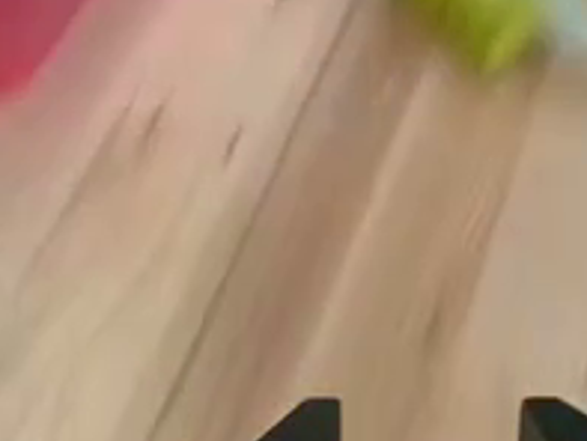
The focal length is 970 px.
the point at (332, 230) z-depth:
0.32 m
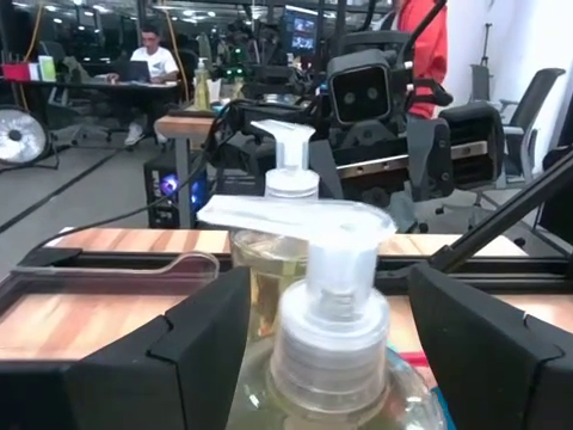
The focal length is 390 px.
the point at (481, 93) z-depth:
3.66 m
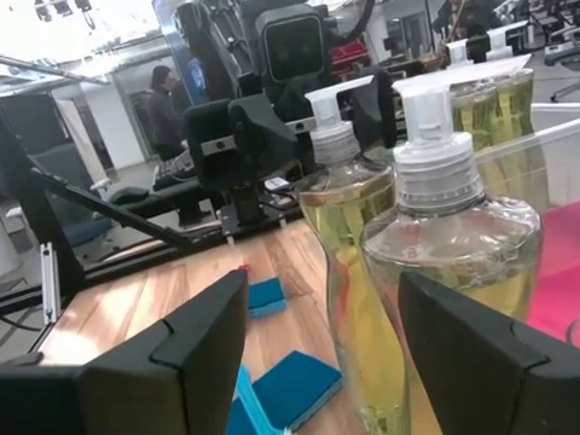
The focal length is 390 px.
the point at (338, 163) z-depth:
0.23 m
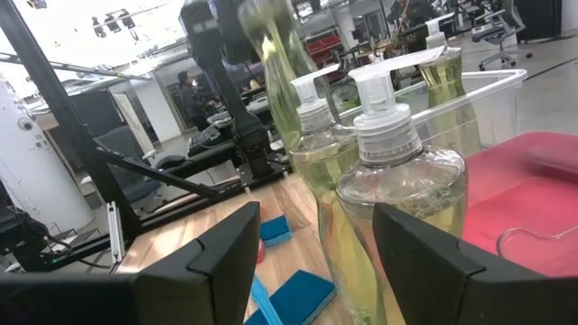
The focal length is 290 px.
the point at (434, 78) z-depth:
0.44 m
